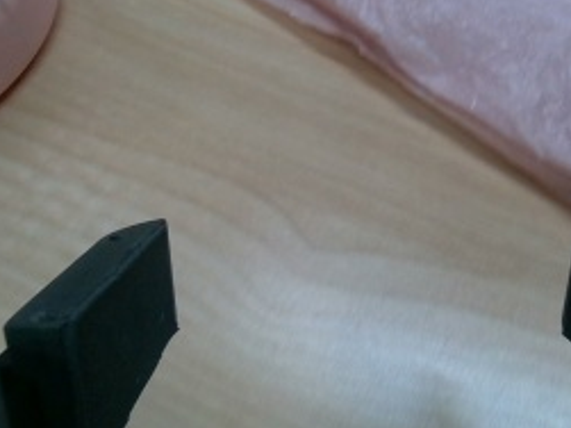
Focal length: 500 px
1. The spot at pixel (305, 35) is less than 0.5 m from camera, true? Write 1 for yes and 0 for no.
1
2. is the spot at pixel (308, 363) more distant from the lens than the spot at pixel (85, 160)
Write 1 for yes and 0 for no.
0
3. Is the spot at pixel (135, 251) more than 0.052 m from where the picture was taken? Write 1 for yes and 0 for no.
1
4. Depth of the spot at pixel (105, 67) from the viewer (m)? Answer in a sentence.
The camera is separated from the spot at pixel (105, 67) by 0.215 m.
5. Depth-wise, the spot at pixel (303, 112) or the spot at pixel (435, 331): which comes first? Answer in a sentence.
Measured from the camera, the closer of the spot at pixel (303, 112) and the spot at pixel (435, 331) is the spot at pixel (435, 331).
